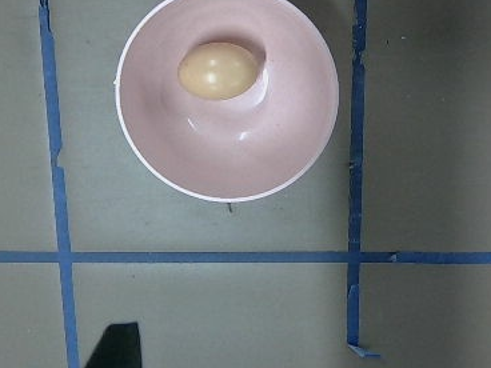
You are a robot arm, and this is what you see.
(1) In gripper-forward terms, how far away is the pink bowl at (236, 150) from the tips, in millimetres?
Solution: 312 millimetres.
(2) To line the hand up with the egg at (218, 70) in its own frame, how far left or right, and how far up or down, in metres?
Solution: Left by 0.057 metres / up by 0.058 metres.
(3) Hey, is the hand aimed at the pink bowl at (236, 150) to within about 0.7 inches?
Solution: No.
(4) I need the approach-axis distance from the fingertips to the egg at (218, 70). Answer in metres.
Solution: 0.287 metres.
